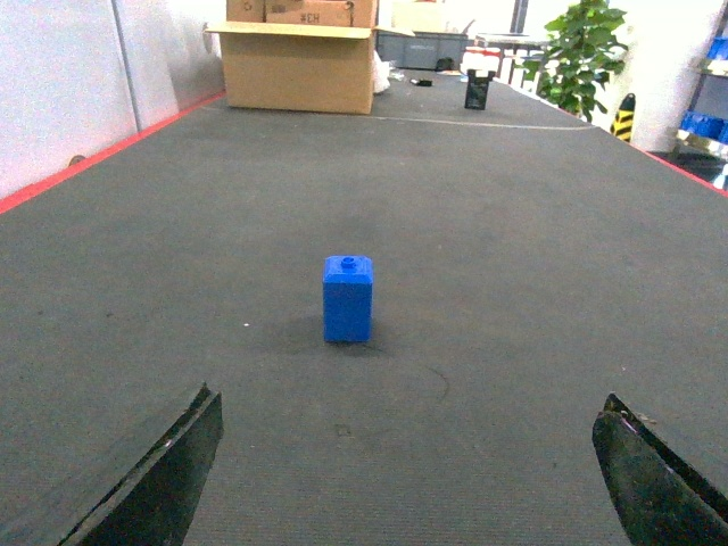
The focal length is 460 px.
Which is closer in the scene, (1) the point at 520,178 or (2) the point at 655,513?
(2) the point at 655,513

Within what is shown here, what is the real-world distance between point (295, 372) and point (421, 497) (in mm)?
158

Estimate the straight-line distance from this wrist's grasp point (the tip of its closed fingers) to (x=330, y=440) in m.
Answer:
0.27

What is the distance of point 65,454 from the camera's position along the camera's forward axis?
32.9cm

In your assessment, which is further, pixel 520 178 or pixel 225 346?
pixel 520 178

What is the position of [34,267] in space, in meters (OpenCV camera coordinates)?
(-0.409, -0.019, 0.551)

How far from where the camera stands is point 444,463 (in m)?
0.34

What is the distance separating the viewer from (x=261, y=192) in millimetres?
813

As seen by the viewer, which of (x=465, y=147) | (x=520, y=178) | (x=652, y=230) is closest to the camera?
(x=652, y=230)

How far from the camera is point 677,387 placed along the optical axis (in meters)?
0.42

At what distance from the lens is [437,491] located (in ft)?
1.04

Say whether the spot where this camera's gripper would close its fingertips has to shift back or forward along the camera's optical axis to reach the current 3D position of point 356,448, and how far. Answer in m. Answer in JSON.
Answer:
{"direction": "forward", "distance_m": 0.245}

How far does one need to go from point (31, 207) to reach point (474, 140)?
99.8cm

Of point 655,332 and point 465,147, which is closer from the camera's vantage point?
point 655,332

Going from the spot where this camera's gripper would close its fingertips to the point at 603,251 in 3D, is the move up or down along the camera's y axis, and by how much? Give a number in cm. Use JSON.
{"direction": "up", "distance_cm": 6.9}

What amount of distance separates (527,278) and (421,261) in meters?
0.14

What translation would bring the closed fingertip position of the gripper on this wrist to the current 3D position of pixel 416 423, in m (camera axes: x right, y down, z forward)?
(0.026, 0.090, 0.268)

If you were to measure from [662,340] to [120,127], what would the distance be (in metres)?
1.16

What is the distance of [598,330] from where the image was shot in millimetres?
491

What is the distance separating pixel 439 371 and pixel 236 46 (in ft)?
4.32

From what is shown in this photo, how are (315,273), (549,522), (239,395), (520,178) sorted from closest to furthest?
(549,522)
(239,395)
(315,273)
(520,178)

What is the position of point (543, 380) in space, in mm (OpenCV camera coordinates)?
(155, 89, 419)

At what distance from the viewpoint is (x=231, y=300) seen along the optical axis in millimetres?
509

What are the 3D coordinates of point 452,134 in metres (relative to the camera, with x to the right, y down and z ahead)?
(0.219, -0.416, 1.278)

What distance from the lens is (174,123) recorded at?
1238 mm

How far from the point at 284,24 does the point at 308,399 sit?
1332 mm

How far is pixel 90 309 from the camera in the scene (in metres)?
0.48
